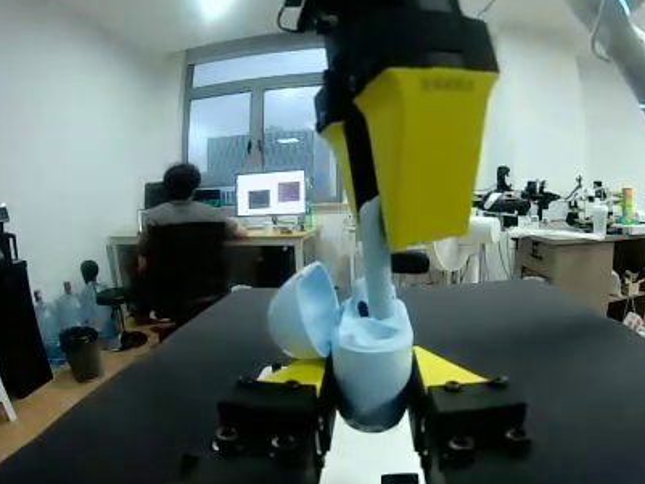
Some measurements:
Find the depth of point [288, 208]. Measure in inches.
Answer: Estimated at 96.8 inches.
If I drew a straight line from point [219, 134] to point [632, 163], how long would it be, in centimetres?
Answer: Looks like 404.2 centimetres.
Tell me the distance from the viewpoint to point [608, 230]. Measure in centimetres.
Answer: Depth: 122.1 centimetres.
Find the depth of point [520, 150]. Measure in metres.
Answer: Its depth is about 2.333 metres.
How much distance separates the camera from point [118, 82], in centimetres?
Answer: Maybe 228.7 centimetres.
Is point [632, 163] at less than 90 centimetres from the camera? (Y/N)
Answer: N.
